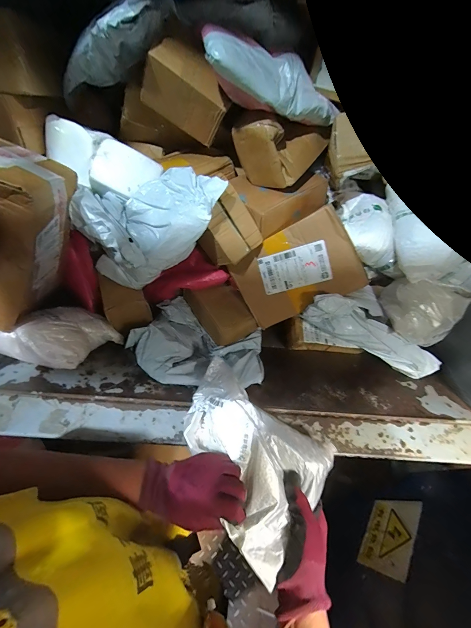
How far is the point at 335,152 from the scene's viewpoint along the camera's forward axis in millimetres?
506

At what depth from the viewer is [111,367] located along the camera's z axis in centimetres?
53.8

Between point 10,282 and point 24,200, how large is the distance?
140 millimetres

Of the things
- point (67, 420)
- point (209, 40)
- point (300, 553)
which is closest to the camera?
point (300, 553)

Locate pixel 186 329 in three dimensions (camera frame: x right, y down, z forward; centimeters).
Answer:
(-10.6, 3.4, 60.2)

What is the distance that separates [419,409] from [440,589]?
0.890 ft

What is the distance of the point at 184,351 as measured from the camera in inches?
21.39

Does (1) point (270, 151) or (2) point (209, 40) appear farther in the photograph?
(1) point (270, 151)

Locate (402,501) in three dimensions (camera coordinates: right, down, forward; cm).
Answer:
(37.8, 42.7, 63.7)

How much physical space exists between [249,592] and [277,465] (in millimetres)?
950

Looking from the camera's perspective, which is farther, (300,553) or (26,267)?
(26,267)

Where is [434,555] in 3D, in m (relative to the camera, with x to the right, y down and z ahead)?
(0.348, 0.422, 0.489)

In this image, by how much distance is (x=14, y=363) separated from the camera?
52.2cm

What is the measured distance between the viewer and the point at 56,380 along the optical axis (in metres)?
0.50

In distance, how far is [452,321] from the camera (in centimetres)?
52.7

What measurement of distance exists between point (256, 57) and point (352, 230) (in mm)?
313

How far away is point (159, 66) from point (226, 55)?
115mm

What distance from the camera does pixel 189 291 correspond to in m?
0.60

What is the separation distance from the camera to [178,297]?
2.149ft

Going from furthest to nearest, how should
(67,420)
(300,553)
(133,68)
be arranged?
1. (133,68)
2. (67,420)
3. (300,553)

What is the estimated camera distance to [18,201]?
37.2cm

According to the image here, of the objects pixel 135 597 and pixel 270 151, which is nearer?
pixel 135 597

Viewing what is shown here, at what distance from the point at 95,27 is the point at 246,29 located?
0.22 metres
